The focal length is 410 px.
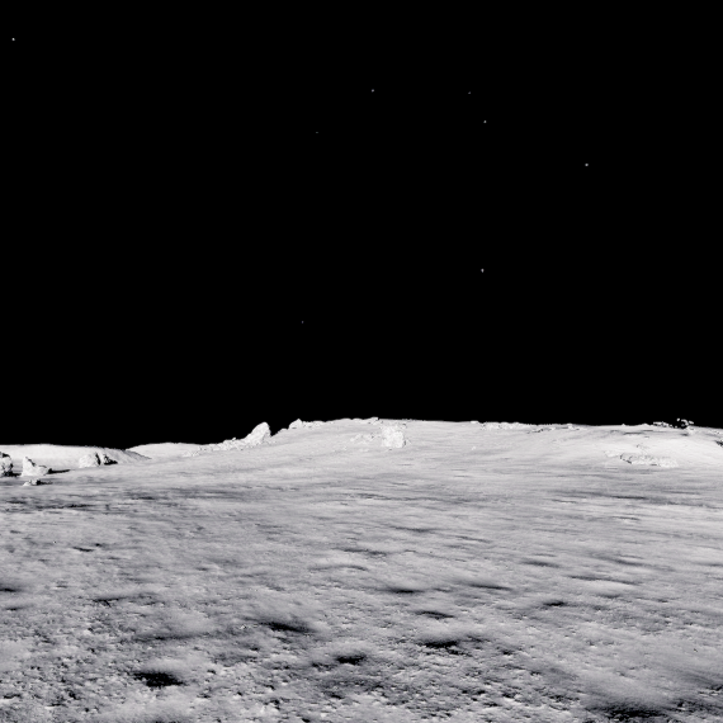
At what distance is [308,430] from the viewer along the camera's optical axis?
6066 cm

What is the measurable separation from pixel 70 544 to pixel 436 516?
11857 mm

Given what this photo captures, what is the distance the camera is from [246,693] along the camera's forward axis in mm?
4331

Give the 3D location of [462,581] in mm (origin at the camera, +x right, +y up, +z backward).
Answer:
(2071, -4622, -8322)

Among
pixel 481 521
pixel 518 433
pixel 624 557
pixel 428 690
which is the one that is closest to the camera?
pixel 428 690

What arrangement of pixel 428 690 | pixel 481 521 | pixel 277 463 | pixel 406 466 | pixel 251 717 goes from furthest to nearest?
pixel 277 463 > pixel 406 466 > pixel 481 521 > pixel 428 690 > pixel 251 717

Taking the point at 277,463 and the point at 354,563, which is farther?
the point at 277,463

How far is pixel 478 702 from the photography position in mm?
4289

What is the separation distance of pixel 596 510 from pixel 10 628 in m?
18.4

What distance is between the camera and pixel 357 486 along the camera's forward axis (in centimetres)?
2453

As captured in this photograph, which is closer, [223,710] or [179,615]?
[223,710]

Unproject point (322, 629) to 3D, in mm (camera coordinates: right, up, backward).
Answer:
(-587, -4077, -5959)

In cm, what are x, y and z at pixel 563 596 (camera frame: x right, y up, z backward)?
(375, -445, -755)

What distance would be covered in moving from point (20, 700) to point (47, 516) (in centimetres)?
1442

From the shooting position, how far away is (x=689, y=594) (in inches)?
308

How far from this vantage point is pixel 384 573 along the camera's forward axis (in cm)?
875

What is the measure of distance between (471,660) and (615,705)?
5.17 ft

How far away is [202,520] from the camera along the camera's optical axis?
573 inches

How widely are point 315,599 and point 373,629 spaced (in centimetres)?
159

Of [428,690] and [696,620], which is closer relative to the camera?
[428,690]

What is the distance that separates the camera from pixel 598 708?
4239mm

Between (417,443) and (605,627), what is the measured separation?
39.0 meters

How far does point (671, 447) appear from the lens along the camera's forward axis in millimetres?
31296
